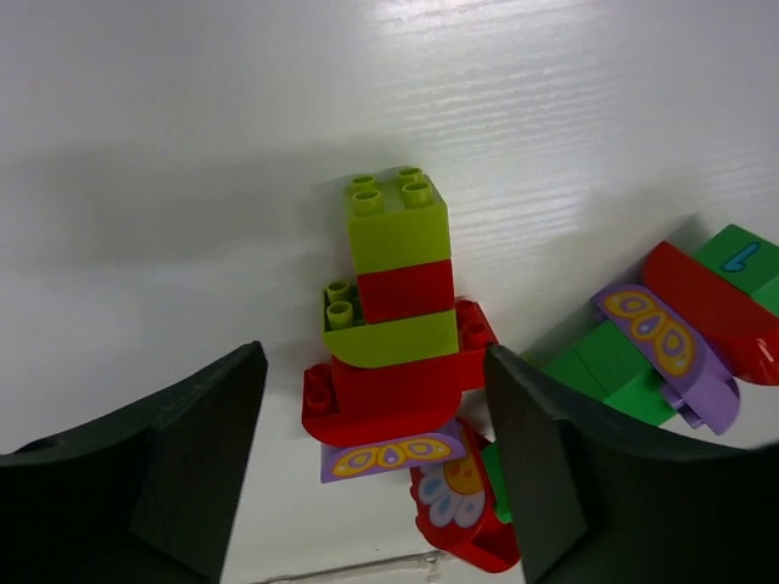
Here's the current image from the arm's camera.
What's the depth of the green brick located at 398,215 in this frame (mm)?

145 mm

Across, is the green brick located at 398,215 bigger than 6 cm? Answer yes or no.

no

